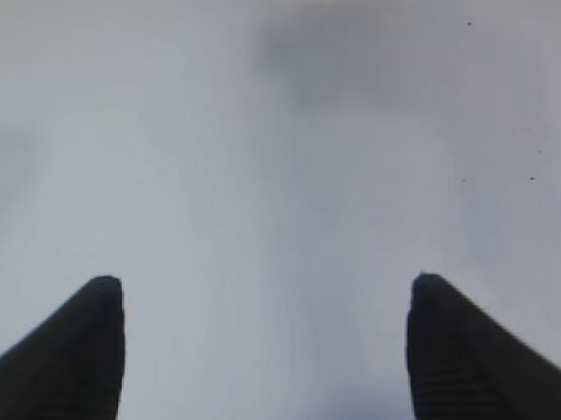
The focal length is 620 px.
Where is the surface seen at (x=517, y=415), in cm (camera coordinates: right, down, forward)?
(2.8, 2.4, 7.7)

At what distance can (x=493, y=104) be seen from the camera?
37.4 cm

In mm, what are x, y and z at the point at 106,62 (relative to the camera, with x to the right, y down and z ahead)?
(-99, -84, 342)

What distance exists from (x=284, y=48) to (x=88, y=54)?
0.112 m

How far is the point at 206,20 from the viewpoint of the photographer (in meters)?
0.351

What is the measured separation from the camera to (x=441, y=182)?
36.7cm

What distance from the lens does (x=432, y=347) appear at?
10.8 centimetres

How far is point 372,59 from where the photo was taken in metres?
0.364

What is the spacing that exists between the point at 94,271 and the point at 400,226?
174 millimetres

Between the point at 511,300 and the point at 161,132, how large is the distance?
223mm

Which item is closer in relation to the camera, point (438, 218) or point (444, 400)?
point (444, 400)

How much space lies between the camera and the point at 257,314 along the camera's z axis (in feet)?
1.144

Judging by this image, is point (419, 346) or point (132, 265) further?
point (132, 265)

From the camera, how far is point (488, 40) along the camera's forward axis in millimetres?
375

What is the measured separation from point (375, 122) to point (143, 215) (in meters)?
0.145

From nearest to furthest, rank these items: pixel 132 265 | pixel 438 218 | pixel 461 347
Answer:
1. pixel 461 347
2. pixel 132 265
3. pixel 438 218

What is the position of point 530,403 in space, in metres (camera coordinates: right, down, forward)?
(0.030, 0.023, 0.079)

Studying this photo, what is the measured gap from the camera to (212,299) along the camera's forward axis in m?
0.346

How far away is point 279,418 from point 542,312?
163 mm

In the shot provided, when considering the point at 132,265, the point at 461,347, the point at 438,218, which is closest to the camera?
the point at 461,347

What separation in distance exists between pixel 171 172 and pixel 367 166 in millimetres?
113

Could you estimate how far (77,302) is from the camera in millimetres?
105
